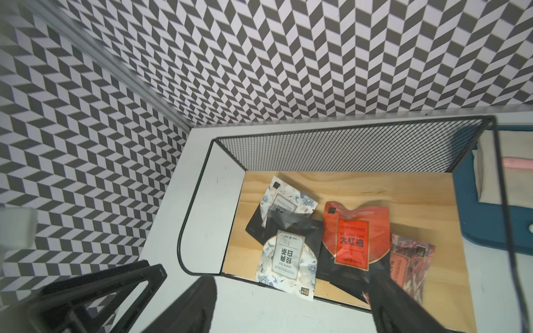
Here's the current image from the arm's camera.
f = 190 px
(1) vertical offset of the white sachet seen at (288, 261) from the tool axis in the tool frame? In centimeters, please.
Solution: The gripper's vertical error to the white sachet seen at (288, 261), expressed in its own frame, is 11.1 centimeters down.
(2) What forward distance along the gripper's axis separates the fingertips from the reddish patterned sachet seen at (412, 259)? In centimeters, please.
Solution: Around 7.5 centimeters forward.
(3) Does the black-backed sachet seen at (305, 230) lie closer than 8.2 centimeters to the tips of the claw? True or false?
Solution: False.
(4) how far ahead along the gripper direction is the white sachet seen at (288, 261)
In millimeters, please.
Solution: About 102 millimeters, forward only.
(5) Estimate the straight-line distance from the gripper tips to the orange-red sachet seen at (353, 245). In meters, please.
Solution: Distance is 0.152 meters.
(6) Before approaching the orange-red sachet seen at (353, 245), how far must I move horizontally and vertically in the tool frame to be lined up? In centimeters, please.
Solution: To line the gripper up with the orange-red sachet seen at (353, 245) in its own frame, it should move 8.7 centimeters right and 7.8 centimeters down.
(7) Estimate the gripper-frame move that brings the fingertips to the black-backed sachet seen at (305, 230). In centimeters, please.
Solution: It's 3.6 centimeters right, 8.2 centimeters down and 12.2 centimeters forward in the gripper's frame.
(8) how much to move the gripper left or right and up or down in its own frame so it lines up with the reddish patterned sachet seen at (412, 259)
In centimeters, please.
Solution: Move 14.1 centimeters right and 7.4 centimeters down.
